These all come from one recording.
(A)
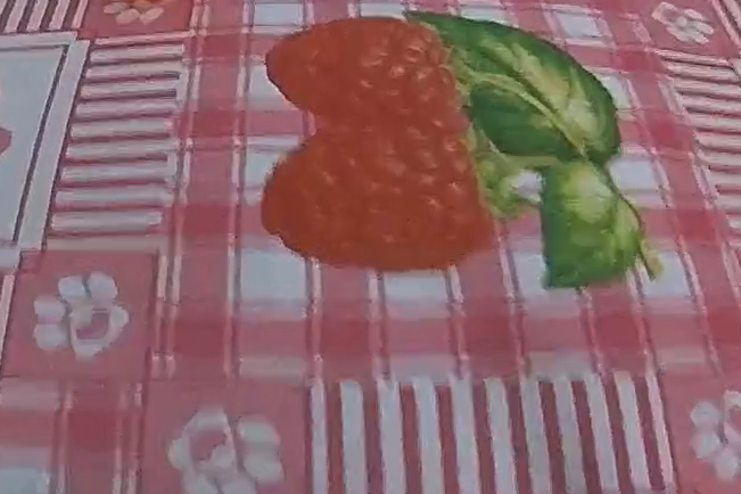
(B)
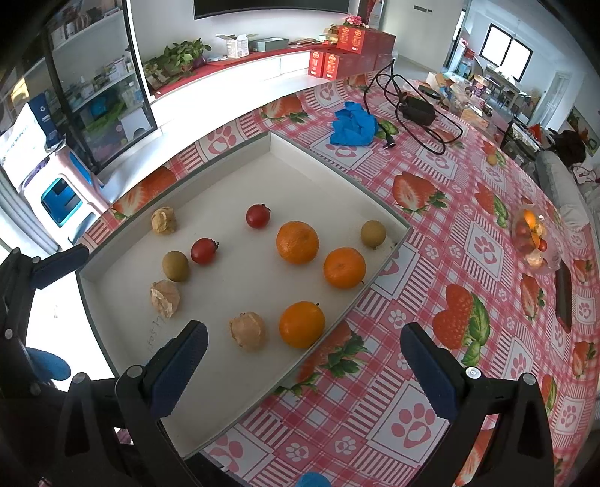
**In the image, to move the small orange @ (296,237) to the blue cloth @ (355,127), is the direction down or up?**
up

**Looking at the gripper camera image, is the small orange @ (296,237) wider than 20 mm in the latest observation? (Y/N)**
Y

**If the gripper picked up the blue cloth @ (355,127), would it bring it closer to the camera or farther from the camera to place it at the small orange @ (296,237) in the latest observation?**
closer

